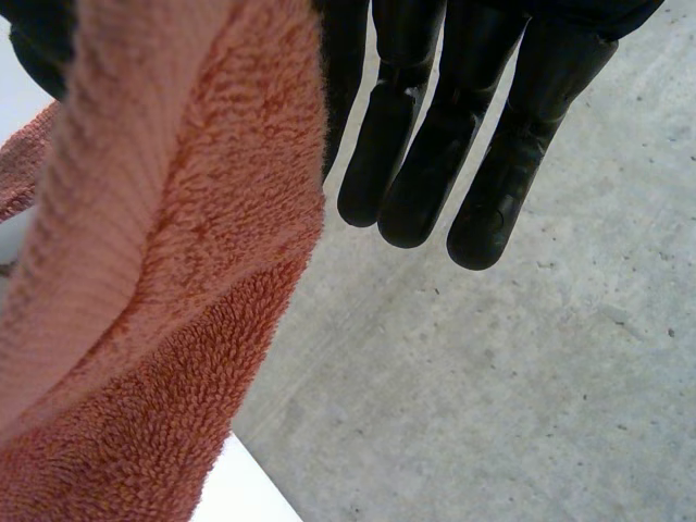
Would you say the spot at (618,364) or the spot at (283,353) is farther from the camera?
The spot at (283,353).

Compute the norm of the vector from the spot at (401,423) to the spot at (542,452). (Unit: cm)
Roughly 20.8cm.

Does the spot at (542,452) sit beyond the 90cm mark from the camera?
No.

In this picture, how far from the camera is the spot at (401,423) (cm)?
Roughly 68.8cm.

